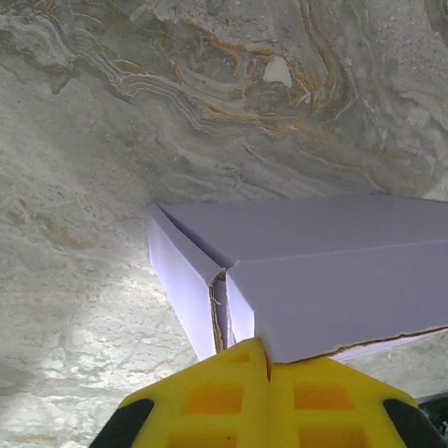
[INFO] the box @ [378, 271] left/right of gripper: right
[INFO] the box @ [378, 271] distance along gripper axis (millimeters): 37
